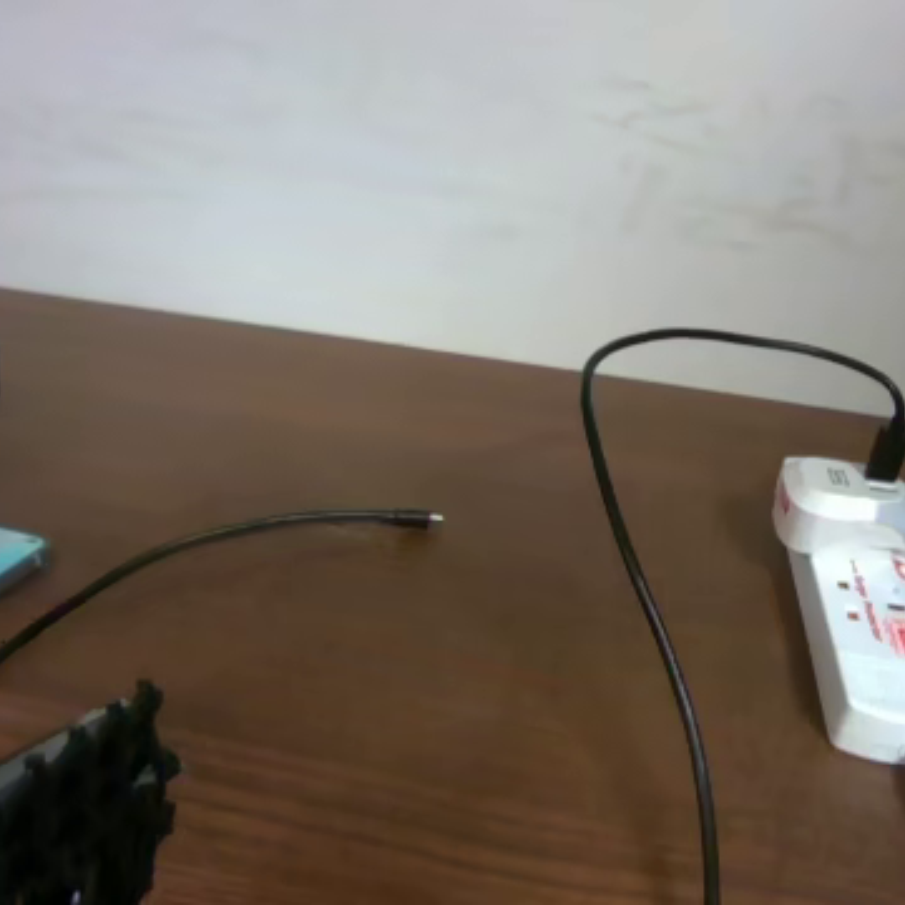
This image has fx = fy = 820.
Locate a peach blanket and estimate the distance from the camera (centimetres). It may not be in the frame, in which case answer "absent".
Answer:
absent
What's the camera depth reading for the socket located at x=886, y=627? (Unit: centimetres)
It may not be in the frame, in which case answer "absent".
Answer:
35.5
